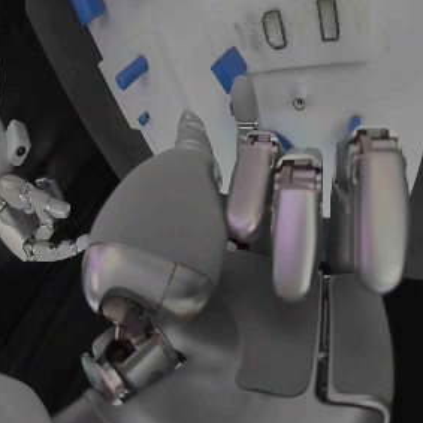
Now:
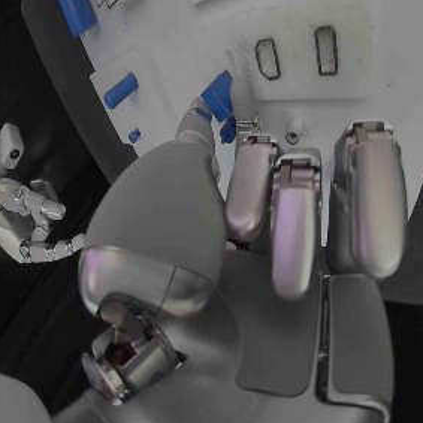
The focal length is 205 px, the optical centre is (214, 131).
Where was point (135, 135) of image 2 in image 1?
[144, 118]
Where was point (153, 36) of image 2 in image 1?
[163, 17]
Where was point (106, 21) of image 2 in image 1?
[116, 7]
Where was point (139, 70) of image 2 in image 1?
[149, 52]
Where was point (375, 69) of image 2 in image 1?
[374, 34]
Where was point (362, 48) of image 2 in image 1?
[360, 13]
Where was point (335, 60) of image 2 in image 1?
[336, 26]
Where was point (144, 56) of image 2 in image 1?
[154, 37]
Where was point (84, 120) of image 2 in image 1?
[91, 111]
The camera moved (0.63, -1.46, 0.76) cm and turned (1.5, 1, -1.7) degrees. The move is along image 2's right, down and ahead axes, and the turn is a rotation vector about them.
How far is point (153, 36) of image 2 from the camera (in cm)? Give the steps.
Match in image 1: (163, 17)
Lens distortion: too large to triangulate
Estimated depth: about 17.8 cm
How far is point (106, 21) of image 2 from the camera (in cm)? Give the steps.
Match in image 1: (116, 7)
Lens distortion: too large to triangulate
Estimated depth: about 20.2 cm
